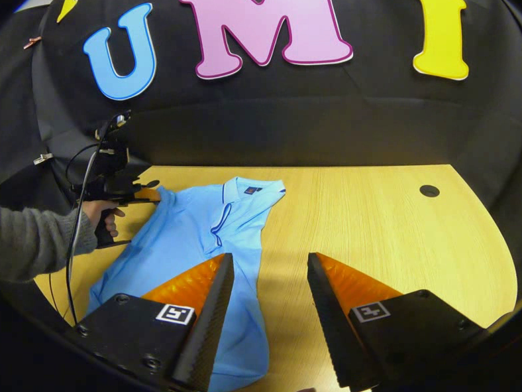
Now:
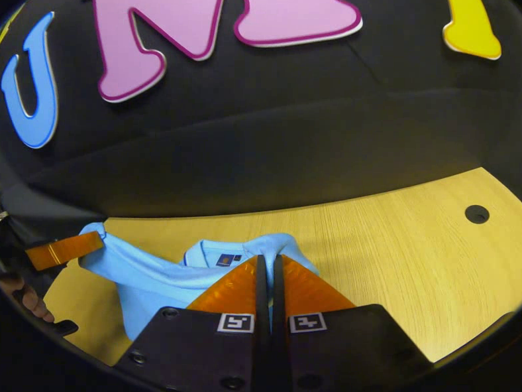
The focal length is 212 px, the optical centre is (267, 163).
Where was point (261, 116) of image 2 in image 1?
[289, 101]
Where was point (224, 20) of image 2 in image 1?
[277, 45]
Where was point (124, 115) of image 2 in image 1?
[206, 87]
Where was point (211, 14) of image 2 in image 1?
[271, 40]
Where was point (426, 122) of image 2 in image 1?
[393, 119]
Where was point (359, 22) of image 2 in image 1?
[350, 54]
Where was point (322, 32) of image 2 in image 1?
[328, 59]
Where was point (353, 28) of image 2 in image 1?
[346, 58]
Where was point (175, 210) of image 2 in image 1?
[218, 157]
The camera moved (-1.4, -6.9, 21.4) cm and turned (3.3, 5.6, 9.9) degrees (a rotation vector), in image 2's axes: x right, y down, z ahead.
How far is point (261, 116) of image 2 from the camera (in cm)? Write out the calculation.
Same point in image 1: (289, 101)
Lens distortion: too large to triangulate
Depth by eye ≈ 27.0 cm
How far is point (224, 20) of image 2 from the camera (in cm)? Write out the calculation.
Same point in image 1: (277, 45)
Lens distortion: too large to triangulate
Depth by eye ≈ 18.8 cm
